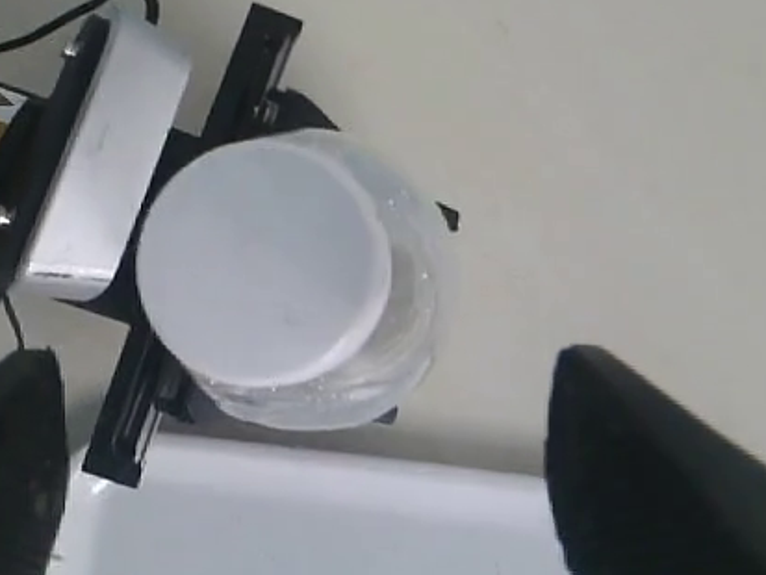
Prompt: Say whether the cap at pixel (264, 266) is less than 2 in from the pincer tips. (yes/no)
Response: Yes.

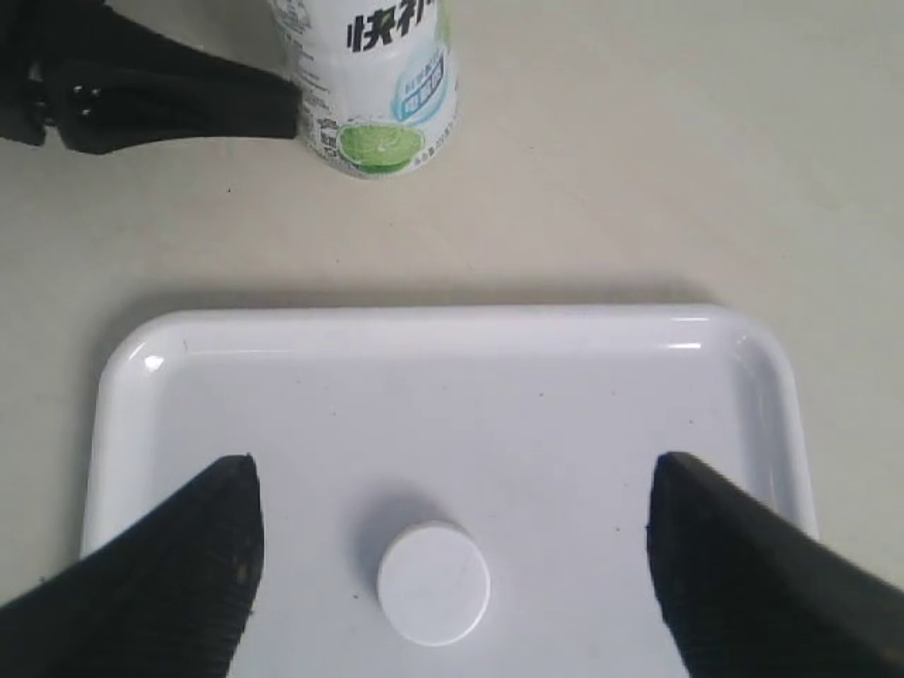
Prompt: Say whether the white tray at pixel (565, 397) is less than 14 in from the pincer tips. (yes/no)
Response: Yes.

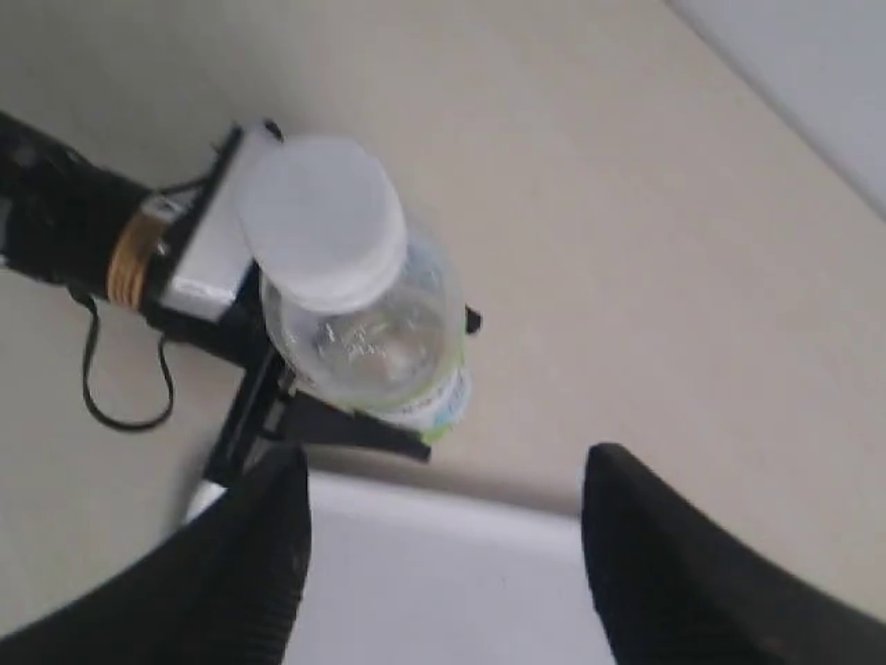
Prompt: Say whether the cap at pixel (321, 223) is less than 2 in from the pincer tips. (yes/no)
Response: No.

